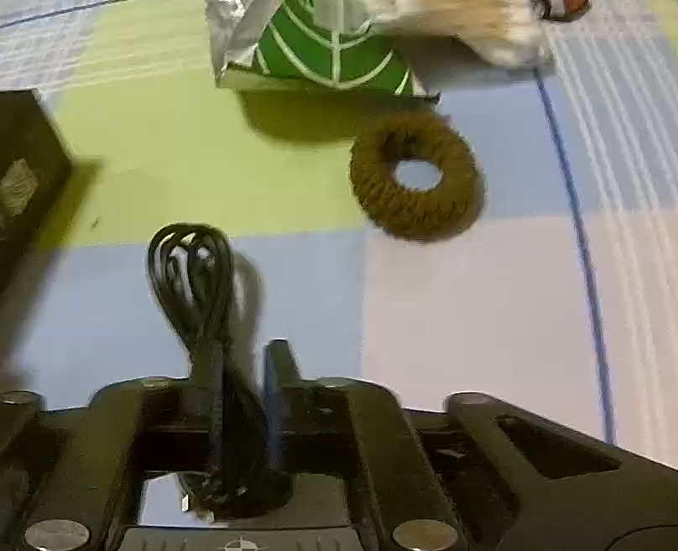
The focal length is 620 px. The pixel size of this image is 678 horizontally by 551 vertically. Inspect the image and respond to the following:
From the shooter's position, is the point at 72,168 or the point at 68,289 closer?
the point at 68,289

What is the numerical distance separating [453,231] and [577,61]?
0.106 meters

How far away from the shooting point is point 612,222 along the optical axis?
204 millimetres

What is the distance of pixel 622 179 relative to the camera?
21.3 cm

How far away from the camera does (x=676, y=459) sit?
0.161m

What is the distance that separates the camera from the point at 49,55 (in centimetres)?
29.8

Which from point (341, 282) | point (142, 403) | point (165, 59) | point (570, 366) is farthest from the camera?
point (165, 59)

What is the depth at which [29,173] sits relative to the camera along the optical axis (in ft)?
0.701

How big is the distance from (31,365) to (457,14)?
207mm

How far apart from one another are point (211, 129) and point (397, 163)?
8.1 centimetres

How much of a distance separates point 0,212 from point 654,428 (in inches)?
9.00

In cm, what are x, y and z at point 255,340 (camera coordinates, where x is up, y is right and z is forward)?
(-2.1, -2.6, 19.8)

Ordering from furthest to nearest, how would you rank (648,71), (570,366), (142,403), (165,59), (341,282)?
1. (165,59)
2. (648,71)
3. (341,282)
4. (570,366)
5. (142,403)

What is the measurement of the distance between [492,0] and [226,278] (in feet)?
0.508

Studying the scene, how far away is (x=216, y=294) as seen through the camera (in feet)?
0.591

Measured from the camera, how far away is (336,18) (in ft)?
0.729

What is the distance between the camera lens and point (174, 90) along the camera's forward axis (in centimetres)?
26.8

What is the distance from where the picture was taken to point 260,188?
9.13 inches

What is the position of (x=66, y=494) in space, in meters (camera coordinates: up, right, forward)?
(-0.025, -0.029, 0.063)

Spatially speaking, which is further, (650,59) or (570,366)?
(650,59)

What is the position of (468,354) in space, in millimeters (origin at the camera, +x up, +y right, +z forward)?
(-24, 40, 188)

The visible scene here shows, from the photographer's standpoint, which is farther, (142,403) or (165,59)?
(165,59)

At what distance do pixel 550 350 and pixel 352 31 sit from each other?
0.133 m
